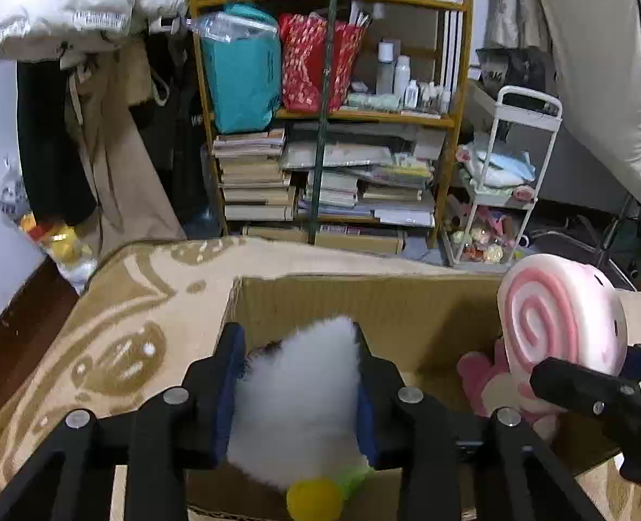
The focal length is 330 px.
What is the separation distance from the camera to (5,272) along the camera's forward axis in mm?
687

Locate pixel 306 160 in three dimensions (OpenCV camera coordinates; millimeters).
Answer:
(-37, -277, 899)

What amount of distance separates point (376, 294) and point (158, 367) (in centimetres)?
20.6

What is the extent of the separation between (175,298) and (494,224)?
115.2 centimetres

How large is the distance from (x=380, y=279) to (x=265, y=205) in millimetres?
812

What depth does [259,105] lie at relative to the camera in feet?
2.474

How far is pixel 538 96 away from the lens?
1.881 feet

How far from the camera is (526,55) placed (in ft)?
1.837

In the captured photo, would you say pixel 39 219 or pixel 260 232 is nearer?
pixel 39 219

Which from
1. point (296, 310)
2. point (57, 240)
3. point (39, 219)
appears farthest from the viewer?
point (57, 240)

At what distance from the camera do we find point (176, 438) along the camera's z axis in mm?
64

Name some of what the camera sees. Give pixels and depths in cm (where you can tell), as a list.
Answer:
- yellow pom-pom (315, 502)
- cluttered wooden bookshelf (334, 116)
- open cardboard box (381, 304): 22.1 cm
- white trolley (500, 185): 74.6 cm

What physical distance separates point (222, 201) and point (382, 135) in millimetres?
517

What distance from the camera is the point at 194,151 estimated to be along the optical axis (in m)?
0.908

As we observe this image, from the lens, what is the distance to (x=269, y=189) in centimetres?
93.6

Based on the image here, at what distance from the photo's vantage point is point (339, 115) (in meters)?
0.801

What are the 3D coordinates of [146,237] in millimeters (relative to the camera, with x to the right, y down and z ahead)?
(-521, -67, 907)

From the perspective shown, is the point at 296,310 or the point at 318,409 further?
the point at 296,310
